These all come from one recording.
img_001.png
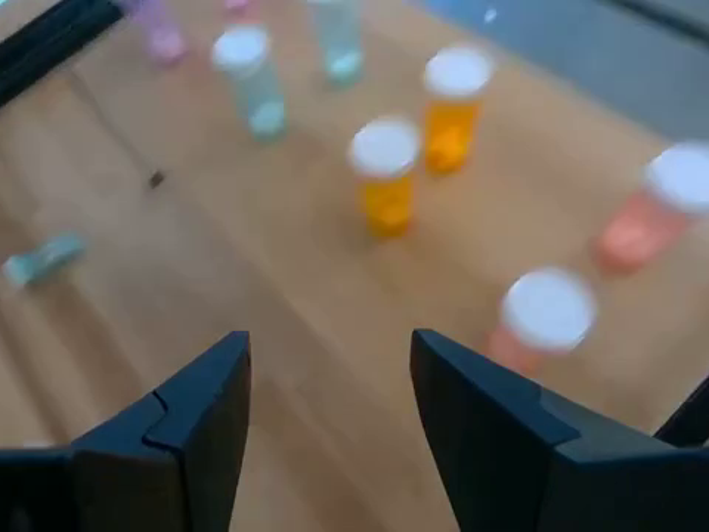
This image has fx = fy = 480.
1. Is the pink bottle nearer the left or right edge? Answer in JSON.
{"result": "right"}
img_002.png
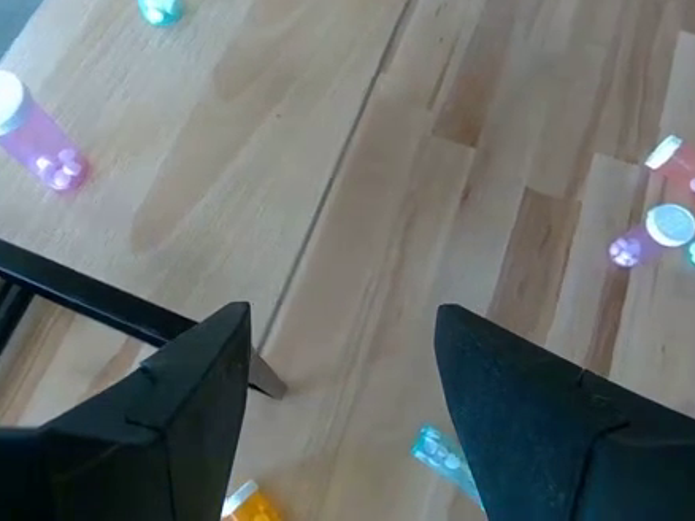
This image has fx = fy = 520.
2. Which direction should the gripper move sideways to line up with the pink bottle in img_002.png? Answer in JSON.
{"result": "left"}
